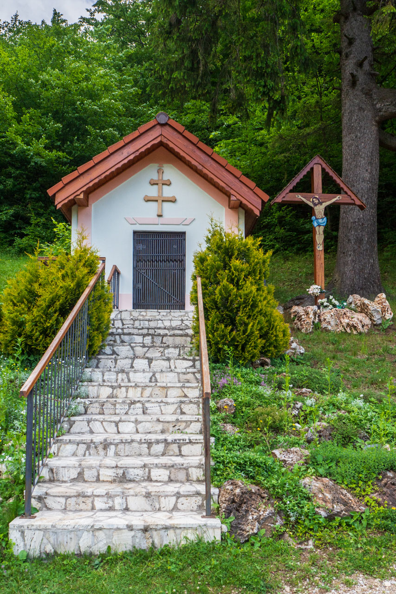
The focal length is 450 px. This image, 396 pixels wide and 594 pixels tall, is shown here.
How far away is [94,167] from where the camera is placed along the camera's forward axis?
8.73 meters

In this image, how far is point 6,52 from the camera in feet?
57.4

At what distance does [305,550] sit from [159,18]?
10.7m

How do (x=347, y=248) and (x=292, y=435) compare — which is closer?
(x=292, y=435)

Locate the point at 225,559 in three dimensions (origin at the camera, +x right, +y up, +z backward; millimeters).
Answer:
(201, -1902, -3283)

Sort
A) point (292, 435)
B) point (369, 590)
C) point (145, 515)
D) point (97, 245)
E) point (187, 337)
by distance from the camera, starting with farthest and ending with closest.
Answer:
point (97, 245) > point (187, 337) > point (292, 435) > point (145, 515) > point (369, 590)

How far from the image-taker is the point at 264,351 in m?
6.42

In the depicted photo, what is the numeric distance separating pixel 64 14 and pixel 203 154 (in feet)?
62.5

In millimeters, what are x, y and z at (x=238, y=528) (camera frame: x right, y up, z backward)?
(323, -1828, -3586)

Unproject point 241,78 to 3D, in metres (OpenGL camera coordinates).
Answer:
(0.87, 4.39, -9.10)

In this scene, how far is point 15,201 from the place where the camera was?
697 inches

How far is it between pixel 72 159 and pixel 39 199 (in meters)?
2.05

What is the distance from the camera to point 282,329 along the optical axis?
649 centimetres

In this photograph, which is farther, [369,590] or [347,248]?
[347,248]

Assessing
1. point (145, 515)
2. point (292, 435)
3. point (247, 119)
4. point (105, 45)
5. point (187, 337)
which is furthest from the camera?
point (105, 45)

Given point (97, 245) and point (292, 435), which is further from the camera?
point (97, 245)

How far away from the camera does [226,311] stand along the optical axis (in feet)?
20.7

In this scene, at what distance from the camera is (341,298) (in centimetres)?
948

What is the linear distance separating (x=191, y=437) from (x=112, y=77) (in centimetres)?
1743

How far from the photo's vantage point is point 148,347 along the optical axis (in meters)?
6.60

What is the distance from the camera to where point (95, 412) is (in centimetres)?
514

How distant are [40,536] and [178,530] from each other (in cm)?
105

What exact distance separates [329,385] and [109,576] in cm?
356
